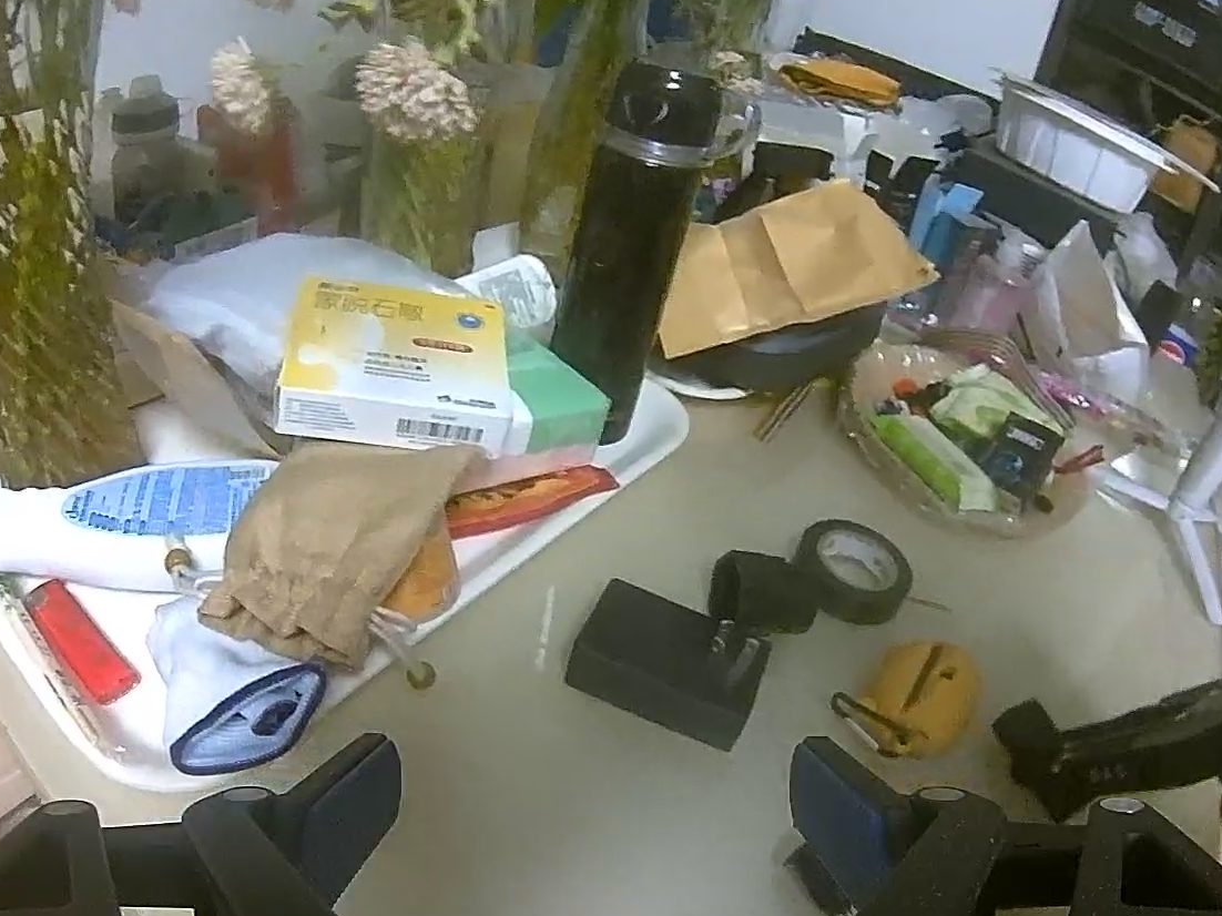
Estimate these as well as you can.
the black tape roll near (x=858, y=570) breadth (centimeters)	7
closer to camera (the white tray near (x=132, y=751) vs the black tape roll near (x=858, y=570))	white tray
